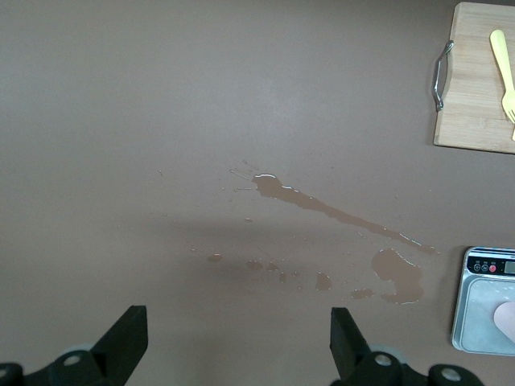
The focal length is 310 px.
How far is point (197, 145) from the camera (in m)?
0.56
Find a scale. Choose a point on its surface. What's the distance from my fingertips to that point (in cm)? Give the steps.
Where the fingertips would meet: at (240, 314), depth ≈ 16.4 cm
Scale: at (484, 329), depth ≈ 56.6 cm
Forward = object depth - fingertip depth = 56.6 - 16.4 = 40.2 cm
Right of the fingertips ≈ 42.1 cm
Down from the fingertips ≈ 18.1 cm
Total distance = sqrt(forward^2 + right^2 + down^2) = sqrt(40.2^2 + 42.1^2 + 18.1^2) = 61.0 cm
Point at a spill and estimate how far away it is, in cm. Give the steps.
Pixel: (390, 265)
Edge pixels: (396, 251), (398, 303)
Span in the image = sqrt((398 - 396)^2 + (303 - 251)^2) = 52 px
True span ≈ 10.4 cm
Distance from the camera = focal length * true span / span in the image = 310 * 10.4 / 52 = 62.0 cm
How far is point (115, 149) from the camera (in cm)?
55.6
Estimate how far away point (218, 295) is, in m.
0.59
